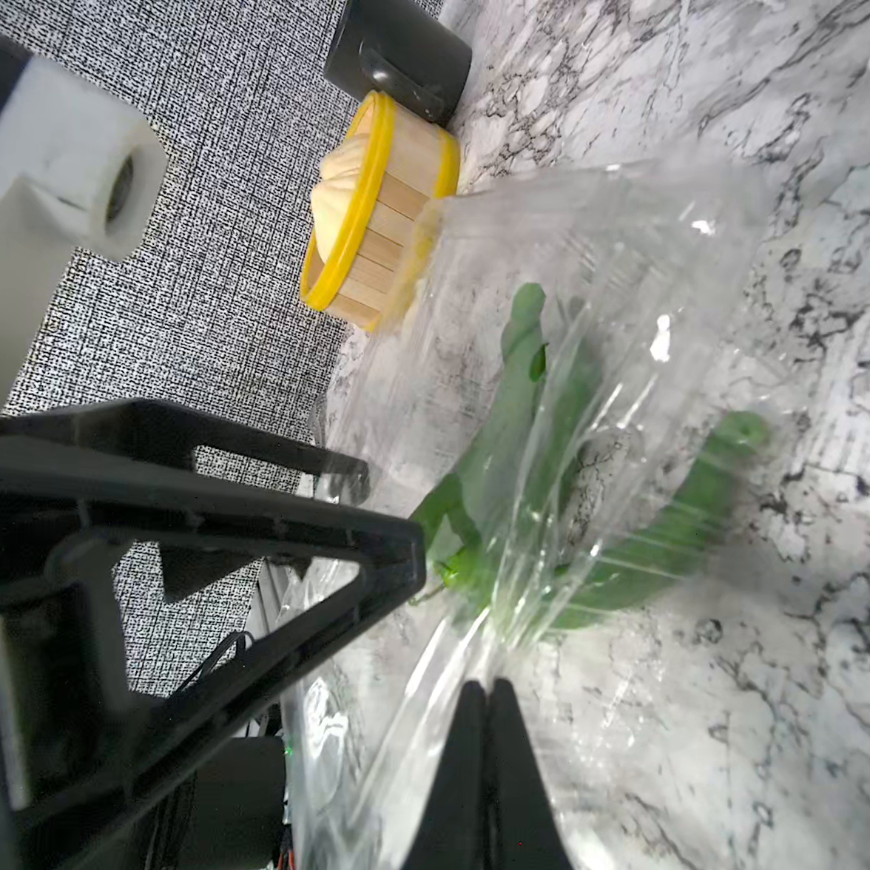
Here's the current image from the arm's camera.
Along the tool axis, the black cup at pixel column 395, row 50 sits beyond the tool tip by 0.392m.
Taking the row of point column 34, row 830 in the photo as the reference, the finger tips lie above it.
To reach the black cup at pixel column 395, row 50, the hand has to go left.
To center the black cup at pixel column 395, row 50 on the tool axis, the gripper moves 0.072m to the left and 0.159m up.
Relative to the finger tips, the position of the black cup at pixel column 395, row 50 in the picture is higher.
